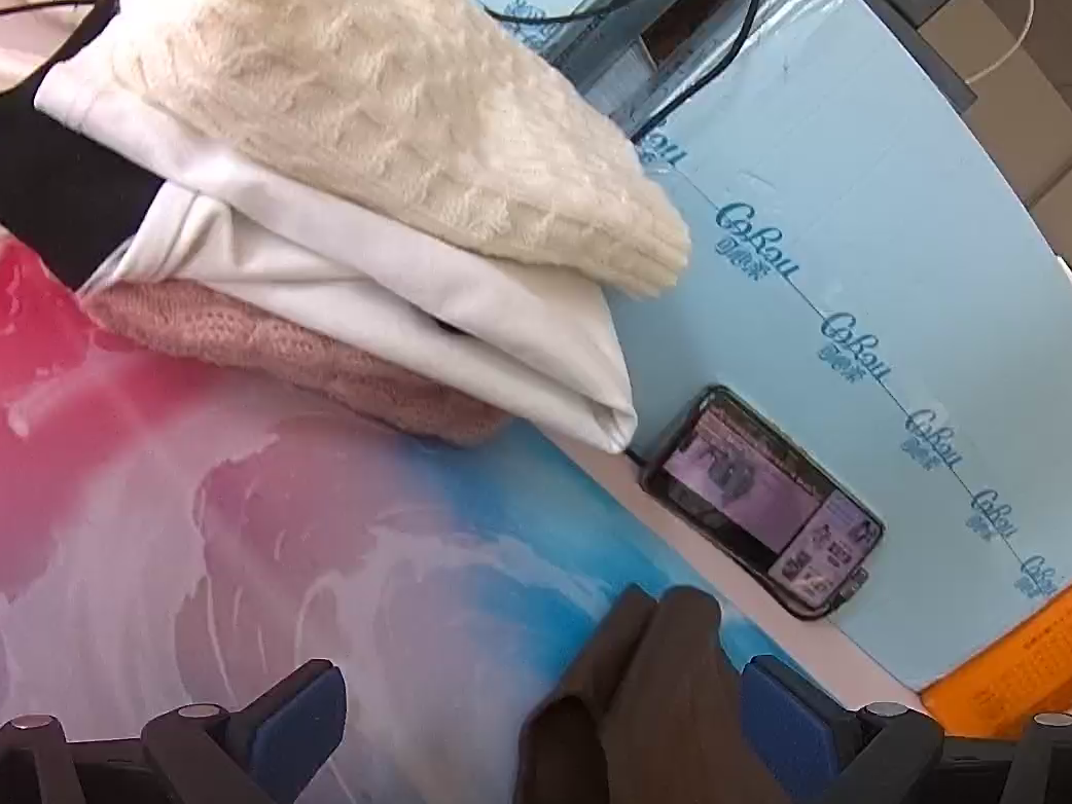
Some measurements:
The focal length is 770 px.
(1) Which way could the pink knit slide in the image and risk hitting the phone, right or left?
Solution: right
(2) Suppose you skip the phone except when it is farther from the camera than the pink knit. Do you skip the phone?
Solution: no
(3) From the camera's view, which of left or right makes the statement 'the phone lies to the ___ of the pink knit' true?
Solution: right
